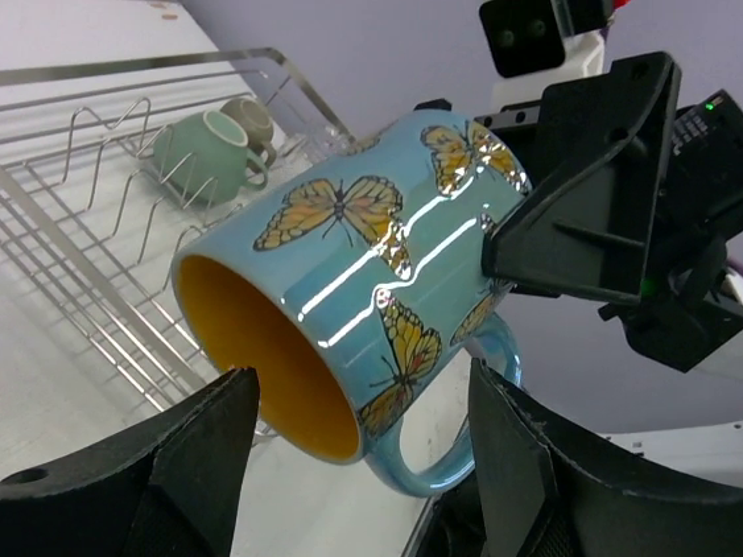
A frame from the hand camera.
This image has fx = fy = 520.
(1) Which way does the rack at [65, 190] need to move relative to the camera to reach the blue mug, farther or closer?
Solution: closer
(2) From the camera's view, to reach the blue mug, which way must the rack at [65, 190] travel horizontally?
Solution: right
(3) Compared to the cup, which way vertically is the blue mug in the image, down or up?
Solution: down
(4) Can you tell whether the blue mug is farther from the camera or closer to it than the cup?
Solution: closer
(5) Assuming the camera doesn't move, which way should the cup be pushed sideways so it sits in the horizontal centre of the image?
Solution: right
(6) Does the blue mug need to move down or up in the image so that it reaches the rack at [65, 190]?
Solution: up
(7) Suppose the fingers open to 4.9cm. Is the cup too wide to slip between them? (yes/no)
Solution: Yes
